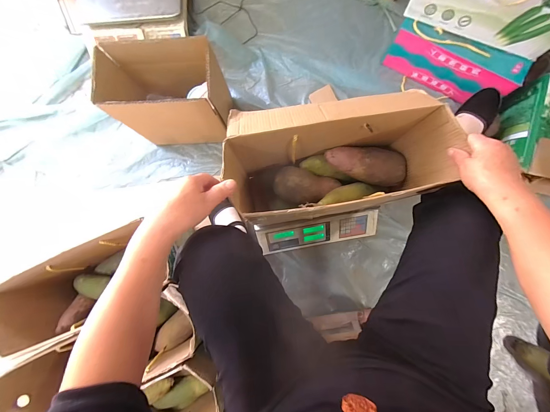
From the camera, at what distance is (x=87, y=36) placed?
815 mm

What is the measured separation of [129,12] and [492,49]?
1.036m

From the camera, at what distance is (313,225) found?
68.5 centimetres

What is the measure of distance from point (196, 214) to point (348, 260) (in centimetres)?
54.6

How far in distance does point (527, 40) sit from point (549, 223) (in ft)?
1.946

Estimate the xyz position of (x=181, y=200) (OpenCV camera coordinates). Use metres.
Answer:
(-0.116, -0.007, 0.313)

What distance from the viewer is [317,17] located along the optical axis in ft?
2.837

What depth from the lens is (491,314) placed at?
0.375 metres

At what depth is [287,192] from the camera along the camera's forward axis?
1.764 ft

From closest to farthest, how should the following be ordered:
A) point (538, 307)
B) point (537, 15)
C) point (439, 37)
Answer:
point (538, 307)
point (537, 15)
point (439, 37)

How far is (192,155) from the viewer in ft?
2.614

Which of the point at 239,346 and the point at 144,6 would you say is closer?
the point at 239,346

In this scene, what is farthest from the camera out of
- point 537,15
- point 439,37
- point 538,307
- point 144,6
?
point 144,6

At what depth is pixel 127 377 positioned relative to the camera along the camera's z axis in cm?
26.1

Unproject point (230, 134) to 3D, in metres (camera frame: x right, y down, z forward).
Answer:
(-0.071, -0.116, 0.405)

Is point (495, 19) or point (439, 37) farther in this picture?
point (439, 37)

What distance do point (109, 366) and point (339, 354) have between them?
324mm

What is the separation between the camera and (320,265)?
0.745 m

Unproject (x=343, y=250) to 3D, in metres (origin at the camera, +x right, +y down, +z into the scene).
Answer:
(0.204, 0.133, 0.747)

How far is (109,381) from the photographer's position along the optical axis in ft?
0.807

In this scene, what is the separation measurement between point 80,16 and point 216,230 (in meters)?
0.982

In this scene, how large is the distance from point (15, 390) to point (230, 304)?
55.0cm

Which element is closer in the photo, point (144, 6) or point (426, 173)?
point (426, 173)
